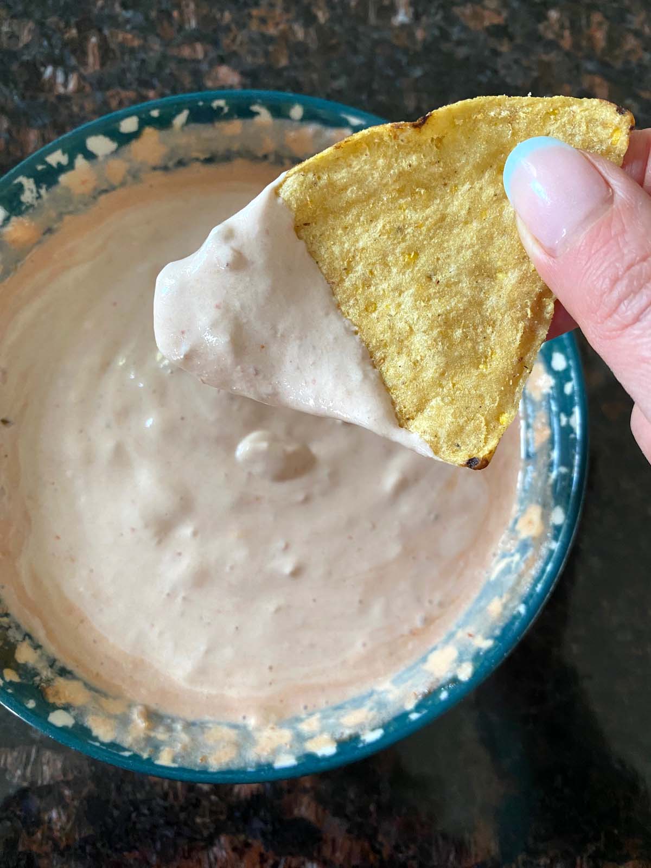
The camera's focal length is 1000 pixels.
### distance camera the spot at x=7, y=104
Measure in centimeters. Digits only.
20.1

### Not the pixel distance, the real one: how far is the spot at x=533, y=269 from the yellow corn tortilla chip near x=442, y=255? Measure in centimeters. Digits only.
1.4

### Is it the yellow corn tortilla chip near x=442, y=255 or the spot at x=0, y=617 that's closer to the camera?
yellow corn tortilla chip near x=442, y=255

### distance from camera to the spot at x=533, y=269? Measure in centimeters. Digits only.
15.6

### For this image, determine the depth of the spot at x=88, y=614. Measure in centimeters. Digits only.
19.8

### How far is the spot at x=88, y=614 to the spot at x=0, y=617? Measure in centimeters. Digits only.
1.6

